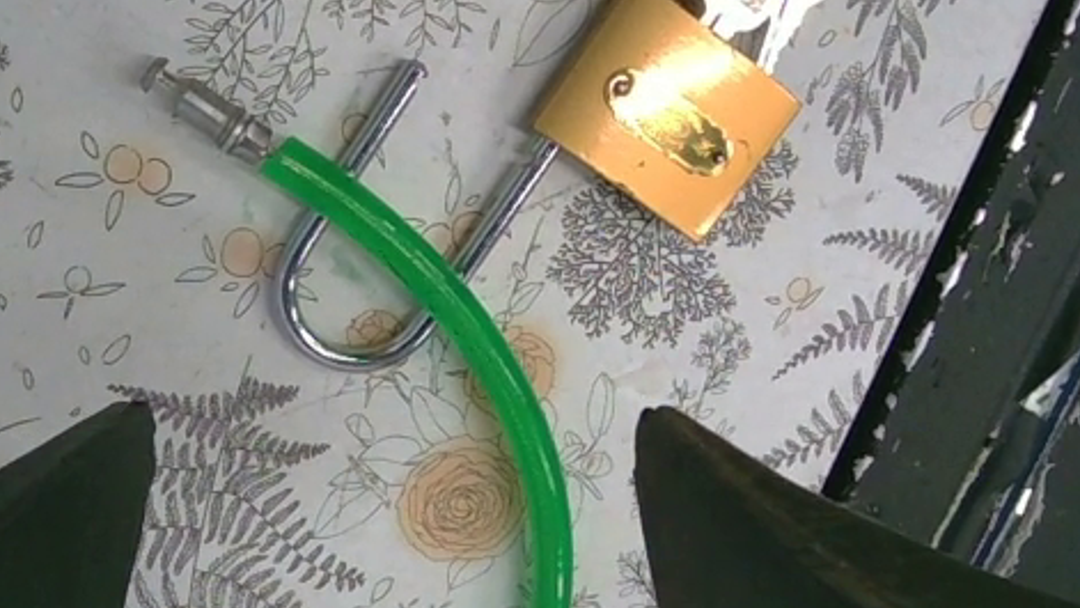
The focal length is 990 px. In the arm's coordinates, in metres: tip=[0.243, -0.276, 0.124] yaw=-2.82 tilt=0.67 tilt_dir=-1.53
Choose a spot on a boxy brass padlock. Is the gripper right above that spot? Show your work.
Boxy brass padlock: at (670, 106)
Spot straight below the gripper: (308, 269)
Offset right in the image ≈ 0.091 m
Offset up in the image ≈ 0.041 m
Image right, in the arm's axes = (cos(yaw), sin(yaw)) = (cos(-2.82), sin(-2.82)) = (-0.949, -0.316)
Image up, in the arm's axes = (-sin(yaw), cos(yaw)) = (0.316, -0.949)
Move = offset right · image right + offset up · image up = 0.091 · (-0.949, -0.316) + 0.041 · (0.316, -0.949) = (-0.073, -0.068) m
Target = tip + move = (0.243, -0.276) + (-0.073, -0.068) = (0.170, -0.344) m
Length of the move = √((-0.073)² + (-0.068)²) = 0.100 m
Lined up (within 0.02 m)? 0.100 ≥ 0.02, so no
